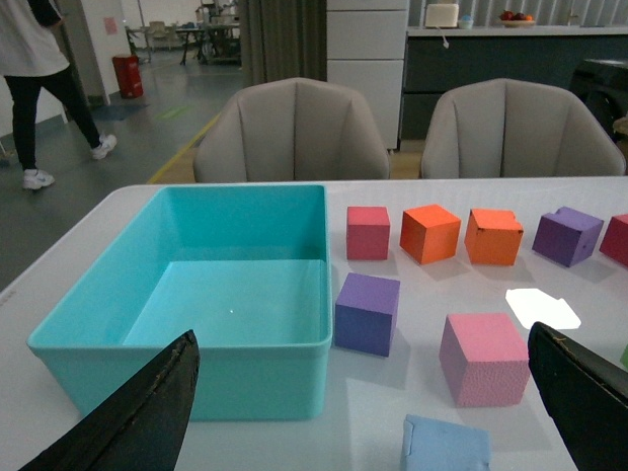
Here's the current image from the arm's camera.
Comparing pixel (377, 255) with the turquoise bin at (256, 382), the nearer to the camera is the turquoise bin at (256, 382).
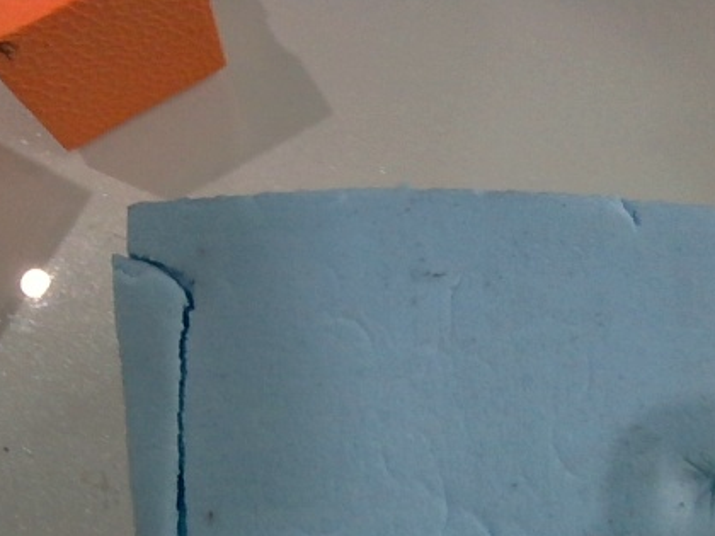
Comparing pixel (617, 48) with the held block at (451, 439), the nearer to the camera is the held block at (451, 439).
